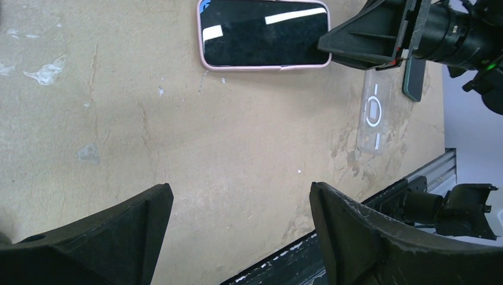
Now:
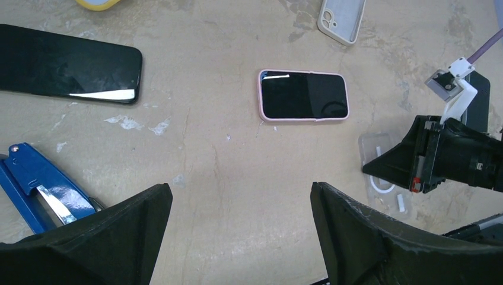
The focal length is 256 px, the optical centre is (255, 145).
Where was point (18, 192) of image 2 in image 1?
out of view
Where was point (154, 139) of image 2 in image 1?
[38, 91]
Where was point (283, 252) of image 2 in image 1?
[235, 229]
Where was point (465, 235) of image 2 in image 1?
[397, 189]
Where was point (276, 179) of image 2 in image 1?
[225, 144]
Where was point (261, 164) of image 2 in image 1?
[207, 127]
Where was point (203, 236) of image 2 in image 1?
hidden
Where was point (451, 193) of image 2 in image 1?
[390, 152]
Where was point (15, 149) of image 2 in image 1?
out of view
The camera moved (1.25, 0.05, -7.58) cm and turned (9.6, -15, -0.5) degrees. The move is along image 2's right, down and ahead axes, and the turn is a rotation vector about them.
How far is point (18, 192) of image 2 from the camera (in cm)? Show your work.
In image 1: out of view, so can't triangulate
Depth: about 23.6 cm
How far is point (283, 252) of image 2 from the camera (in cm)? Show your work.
In image 1: (235, 229)
Lens distortion: small
Without the rotation = (235, 229) rotated by (-9.6, 15, 0.5) degrees = (303, 282)
Parallax in y = 282 - 252 = 30 px
Pixels from centre = 282 - 145 = 137 px
Depth = (focal length * move down - pixels from centre * move ahead) / parallax = (256 * 0.05 - 137 * (-7.58)) / 30 = (12.8 - (-1038.46)) / 30 = 1051.26 / 30 = 35.0 cm
